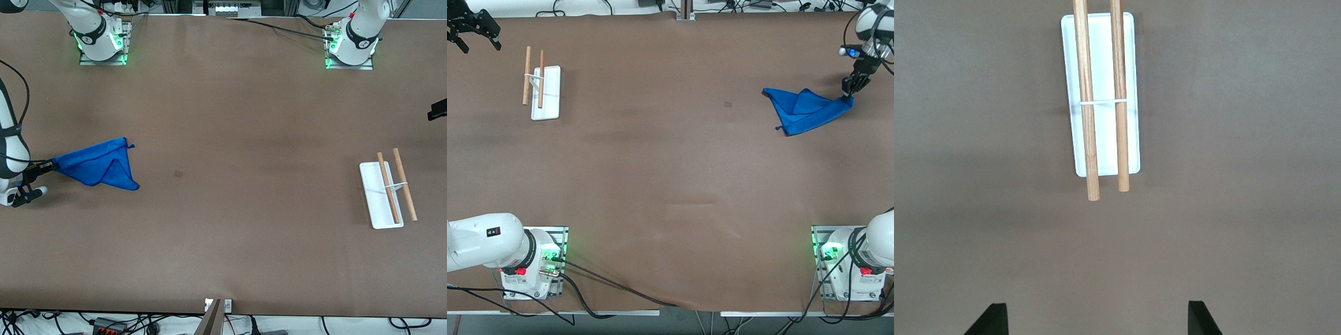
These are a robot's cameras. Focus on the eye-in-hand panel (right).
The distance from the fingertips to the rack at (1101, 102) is 25 centimetres.
